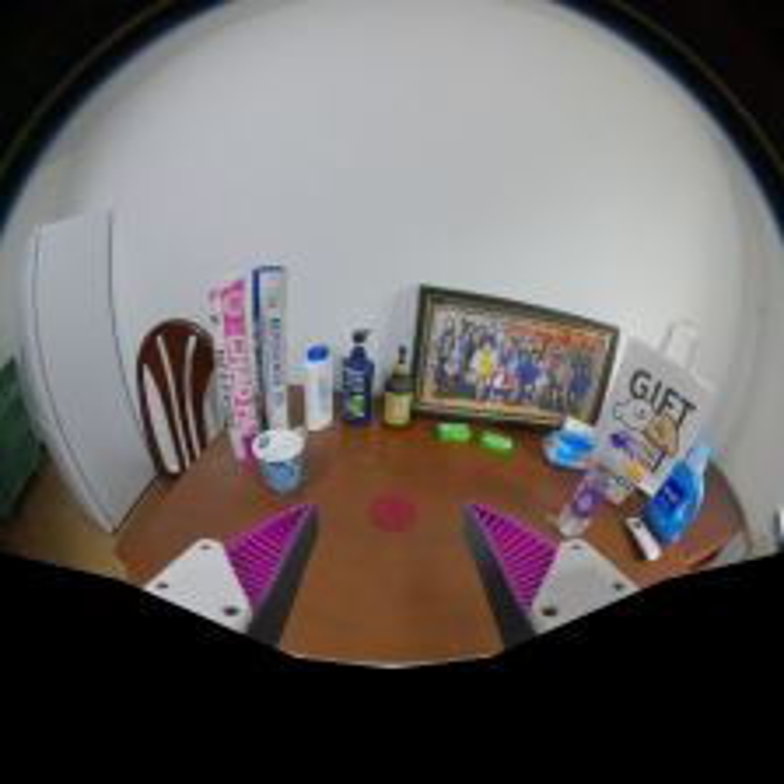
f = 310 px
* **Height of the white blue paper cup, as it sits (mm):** 112
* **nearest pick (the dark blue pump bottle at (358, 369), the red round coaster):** red round coaster
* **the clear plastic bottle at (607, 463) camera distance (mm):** 410
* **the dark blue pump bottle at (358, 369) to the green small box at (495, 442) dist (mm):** 379
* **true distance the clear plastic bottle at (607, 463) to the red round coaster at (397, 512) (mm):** 389
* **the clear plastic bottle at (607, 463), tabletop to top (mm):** 225
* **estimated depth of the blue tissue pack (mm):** 665
